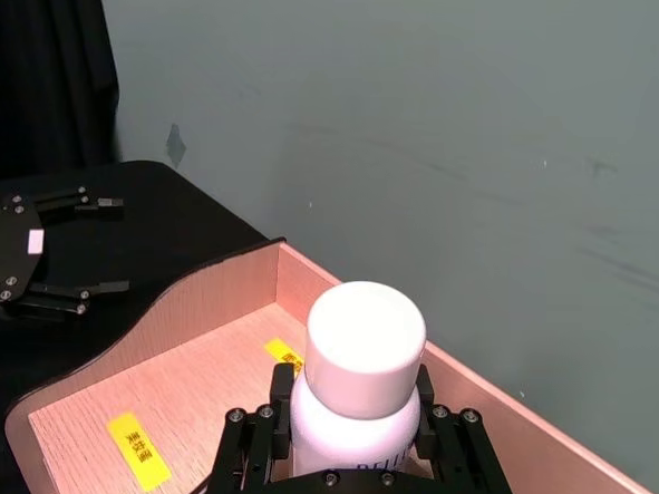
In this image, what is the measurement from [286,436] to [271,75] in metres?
0.45

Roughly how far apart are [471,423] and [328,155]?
374 mm

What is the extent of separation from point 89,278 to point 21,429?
10.49 inches

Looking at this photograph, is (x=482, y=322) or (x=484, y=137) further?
(x=482, y=322)

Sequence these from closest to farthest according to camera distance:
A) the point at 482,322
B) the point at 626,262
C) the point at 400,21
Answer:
the point at 626,262 → the point at 400,21 → the point at 482,322

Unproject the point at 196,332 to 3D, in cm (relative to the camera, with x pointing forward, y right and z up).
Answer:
(30.2, -9.1, -5.9)

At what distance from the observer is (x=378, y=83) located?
39.7cm

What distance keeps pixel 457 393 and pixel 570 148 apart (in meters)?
0.19

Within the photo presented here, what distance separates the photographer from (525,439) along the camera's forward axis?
0.21 m

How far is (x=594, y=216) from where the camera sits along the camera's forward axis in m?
0.30

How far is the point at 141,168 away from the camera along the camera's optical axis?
746 millimetres

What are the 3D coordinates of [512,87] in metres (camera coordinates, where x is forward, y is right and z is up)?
(0.314, 0.132, 0.115)

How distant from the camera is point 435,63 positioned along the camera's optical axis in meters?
0.35

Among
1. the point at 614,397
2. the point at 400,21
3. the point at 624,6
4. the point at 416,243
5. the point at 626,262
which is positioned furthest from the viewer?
the point at 416,243

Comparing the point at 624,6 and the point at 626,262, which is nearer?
the point at 624,6

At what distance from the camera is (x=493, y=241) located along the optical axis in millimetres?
361

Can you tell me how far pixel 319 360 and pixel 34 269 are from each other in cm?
24.3

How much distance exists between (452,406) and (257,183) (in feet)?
1.39

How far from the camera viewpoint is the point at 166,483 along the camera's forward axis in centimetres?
21.6

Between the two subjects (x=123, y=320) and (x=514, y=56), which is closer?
(x=514, y=56)

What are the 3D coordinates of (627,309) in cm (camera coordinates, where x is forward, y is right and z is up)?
(30.3, 20.7, -4.3)

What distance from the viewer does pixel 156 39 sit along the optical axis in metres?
0.67

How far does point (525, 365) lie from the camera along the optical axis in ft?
1.23
